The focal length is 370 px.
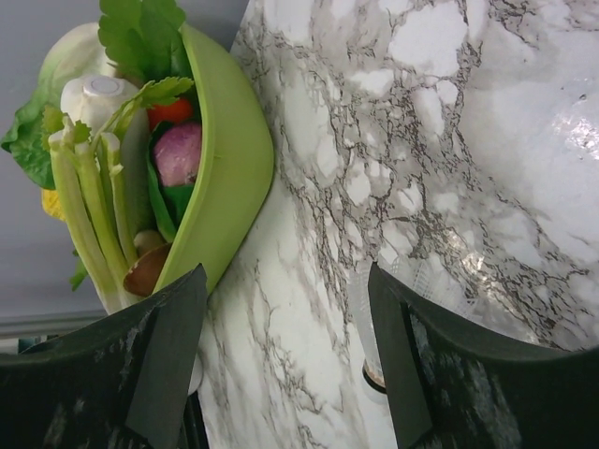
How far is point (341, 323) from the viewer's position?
10.23 inches

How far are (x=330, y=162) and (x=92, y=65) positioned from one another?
25.1 centimetres

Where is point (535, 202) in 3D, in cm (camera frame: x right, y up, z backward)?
(10.5, 1.1, -16.3)

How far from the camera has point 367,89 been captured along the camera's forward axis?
0.252 m

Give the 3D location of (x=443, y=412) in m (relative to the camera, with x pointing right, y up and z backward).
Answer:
(0.027, -0.036, -0.070)

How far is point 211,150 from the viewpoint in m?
0.273

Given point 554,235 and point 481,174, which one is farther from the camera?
point 481,174

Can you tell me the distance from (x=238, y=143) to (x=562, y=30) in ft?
0.710

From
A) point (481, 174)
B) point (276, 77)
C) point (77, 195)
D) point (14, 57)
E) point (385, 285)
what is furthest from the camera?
point (14, 57)

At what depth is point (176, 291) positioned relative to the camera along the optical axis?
114mm

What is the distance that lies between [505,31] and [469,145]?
0.057 metres

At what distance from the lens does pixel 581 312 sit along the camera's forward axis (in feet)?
0.482

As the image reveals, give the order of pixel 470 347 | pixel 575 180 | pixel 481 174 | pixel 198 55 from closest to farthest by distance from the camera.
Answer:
pixel 470 347, pixel 575 180, pixel 481 174, pixel 198 55

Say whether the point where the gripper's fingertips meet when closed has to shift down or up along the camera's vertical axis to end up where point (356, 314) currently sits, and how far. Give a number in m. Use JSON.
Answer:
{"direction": "down", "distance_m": 0.040}

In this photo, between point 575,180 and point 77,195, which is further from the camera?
point 77,195

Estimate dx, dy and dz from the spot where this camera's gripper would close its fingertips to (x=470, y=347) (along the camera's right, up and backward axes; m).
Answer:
(0.038, -0.003, 0.081)

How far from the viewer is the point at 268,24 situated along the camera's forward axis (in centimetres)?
37.1

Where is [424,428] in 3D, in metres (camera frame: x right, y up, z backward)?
(0.027, -0.045, -0.081)

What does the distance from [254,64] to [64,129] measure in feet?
0.667

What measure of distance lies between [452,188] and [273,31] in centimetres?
26.2

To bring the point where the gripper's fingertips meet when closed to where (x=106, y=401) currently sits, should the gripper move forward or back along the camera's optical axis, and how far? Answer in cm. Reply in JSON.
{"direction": "back", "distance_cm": 7.8}

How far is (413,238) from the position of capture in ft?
0.707

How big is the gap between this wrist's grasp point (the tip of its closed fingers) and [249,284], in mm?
230

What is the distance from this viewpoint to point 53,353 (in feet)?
0.222

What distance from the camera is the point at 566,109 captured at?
15.6 cm

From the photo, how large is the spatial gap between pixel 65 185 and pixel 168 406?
0.248 meters
